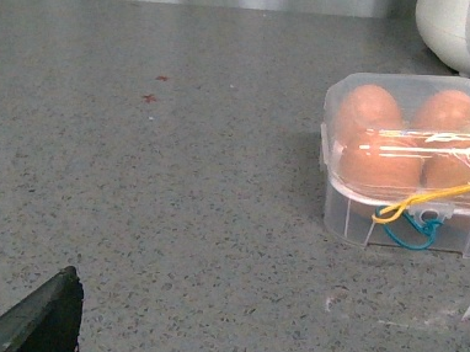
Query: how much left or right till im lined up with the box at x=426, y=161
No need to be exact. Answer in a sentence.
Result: The lateral shift required before the jaws line up with the box at x=426, y=161 is 9 centimeters right.
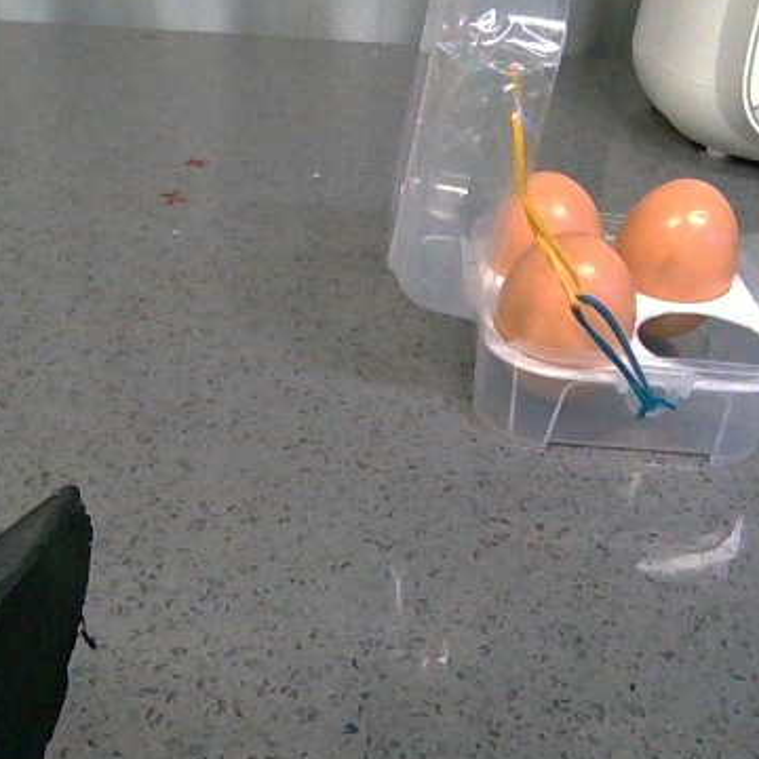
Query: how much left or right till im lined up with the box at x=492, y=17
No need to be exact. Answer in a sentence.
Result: The lateral shift required before the jaws line up with the box at x=492, y=17 is 3 centimeters right.
